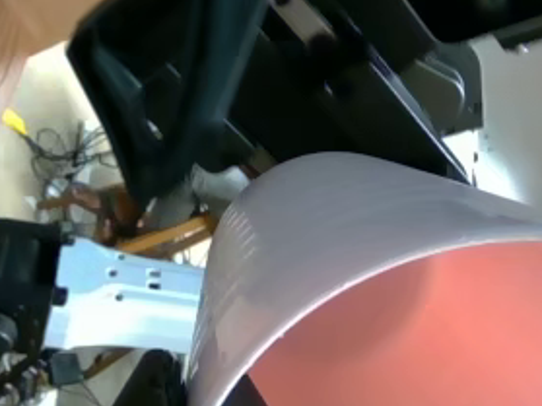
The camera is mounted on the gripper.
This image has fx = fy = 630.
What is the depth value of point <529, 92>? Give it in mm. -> Roughly 4439 millimetres from the viewpoint.
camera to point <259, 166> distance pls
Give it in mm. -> The camera is 221 millimetres from point <259, 166>.
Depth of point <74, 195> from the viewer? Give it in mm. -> Maybe 2490 millimetres.
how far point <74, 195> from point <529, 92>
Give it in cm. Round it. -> I get 325 centimetres.
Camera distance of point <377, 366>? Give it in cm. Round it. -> Estimated at 16 centimetres.
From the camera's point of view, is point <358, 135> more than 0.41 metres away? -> no
